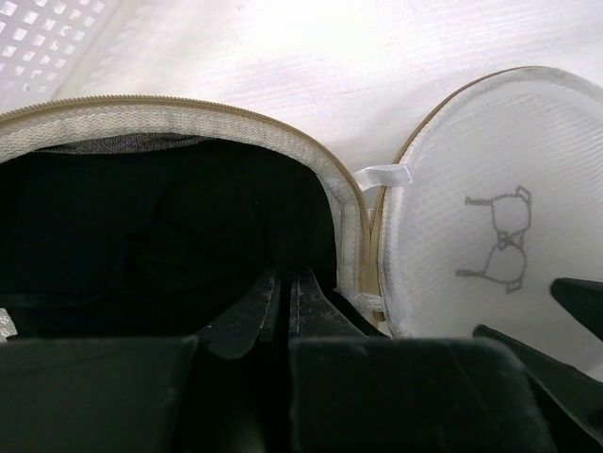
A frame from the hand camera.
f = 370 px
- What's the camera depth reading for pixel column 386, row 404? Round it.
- About 3 cm.
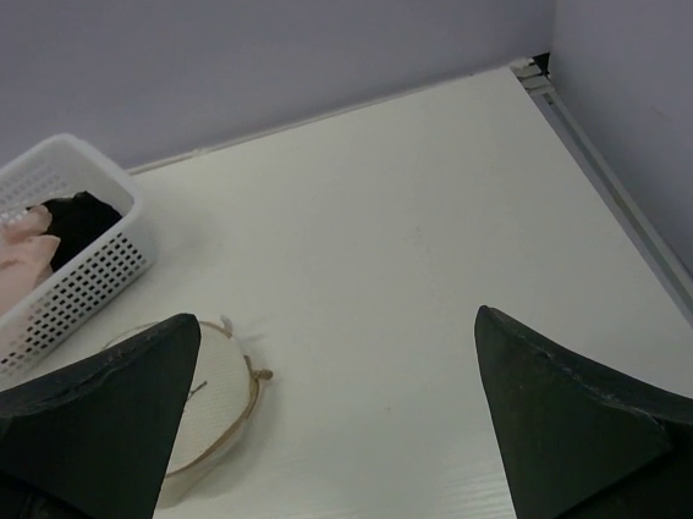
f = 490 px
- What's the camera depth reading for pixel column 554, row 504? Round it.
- About 9 cm.
